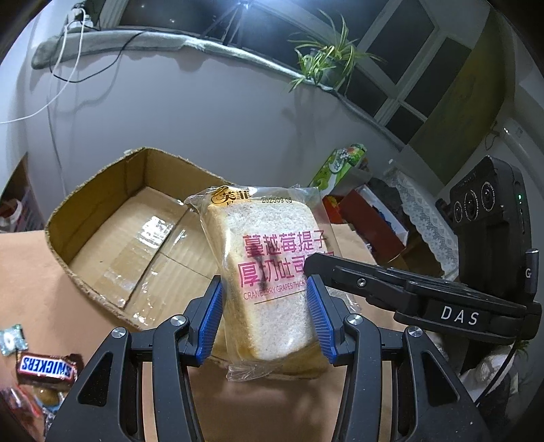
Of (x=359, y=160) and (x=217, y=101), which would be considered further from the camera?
(x=359, y=160)

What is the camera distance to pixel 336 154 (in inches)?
30.98

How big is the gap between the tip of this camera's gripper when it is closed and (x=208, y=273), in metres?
0.105

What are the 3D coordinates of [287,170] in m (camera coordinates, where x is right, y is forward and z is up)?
(0.075, 0.798, 0.215)

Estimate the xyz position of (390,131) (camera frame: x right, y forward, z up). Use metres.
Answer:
(1.245, 1.704, 0.965)

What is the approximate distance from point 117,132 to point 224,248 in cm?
54.3

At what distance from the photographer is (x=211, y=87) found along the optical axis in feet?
1.433

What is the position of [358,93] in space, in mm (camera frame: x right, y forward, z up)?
(779, 1423, 1144)

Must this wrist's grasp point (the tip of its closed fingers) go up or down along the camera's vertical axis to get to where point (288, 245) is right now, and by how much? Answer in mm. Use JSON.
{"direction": "up", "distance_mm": 22}

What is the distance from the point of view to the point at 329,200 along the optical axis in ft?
2.684

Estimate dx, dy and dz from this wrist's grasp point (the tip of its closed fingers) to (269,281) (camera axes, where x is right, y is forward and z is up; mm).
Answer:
(1, -14, 3)

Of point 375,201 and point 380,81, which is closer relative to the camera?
point 375,201

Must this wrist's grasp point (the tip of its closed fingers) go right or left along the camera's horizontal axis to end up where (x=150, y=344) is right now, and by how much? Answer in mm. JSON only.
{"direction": "left", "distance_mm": 45}

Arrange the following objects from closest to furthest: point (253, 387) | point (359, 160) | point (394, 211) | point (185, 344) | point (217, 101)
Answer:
point (185, 344), point (253, 387), point (217, 101), point (359, 160), point (394, 211)

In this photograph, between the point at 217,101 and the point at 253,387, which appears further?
the point at 217,101

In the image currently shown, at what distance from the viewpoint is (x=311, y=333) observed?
0.383 feet

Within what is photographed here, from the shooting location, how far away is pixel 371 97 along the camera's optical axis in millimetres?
1480

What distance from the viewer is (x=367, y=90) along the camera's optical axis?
1.408 meters

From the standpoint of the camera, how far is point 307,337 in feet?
0.373

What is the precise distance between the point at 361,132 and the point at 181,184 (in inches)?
31.13

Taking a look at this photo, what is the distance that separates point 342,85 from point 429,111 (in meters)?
1.628

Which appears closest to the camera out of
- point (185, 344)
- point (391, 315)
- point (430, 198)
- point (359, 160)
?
point (185, 344)

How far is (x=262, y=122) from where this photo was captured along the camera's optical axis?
0.584 m

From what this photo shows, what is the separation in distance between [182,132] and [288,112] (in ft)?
1.070

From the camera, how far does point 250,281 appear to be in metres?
0.113

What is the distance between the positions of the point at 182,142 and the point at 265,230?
527 millimetres
